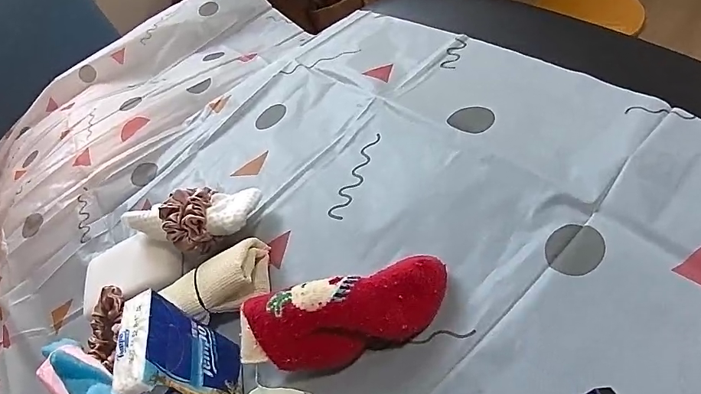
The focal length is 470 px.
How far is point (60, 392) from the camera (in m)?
0.22
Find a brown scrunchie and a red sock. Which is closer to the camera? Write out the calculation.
Brown scrunchie: pixel (190, 213), depth ≈ 28.5 cm
Red sock: pixel (347, 305), depth ≈ 21.3 cm
Compare the depths: 21.3 < 28.5
Answer: red sock
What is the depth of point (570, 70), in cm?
29.4
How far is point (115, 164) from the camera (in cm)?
42.4
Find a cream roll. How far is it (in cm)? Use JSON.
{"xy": [224, 282], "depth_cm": 26.1}
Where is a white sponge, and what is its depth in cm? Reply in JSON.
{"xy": [125, 267], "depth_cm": 32.6}
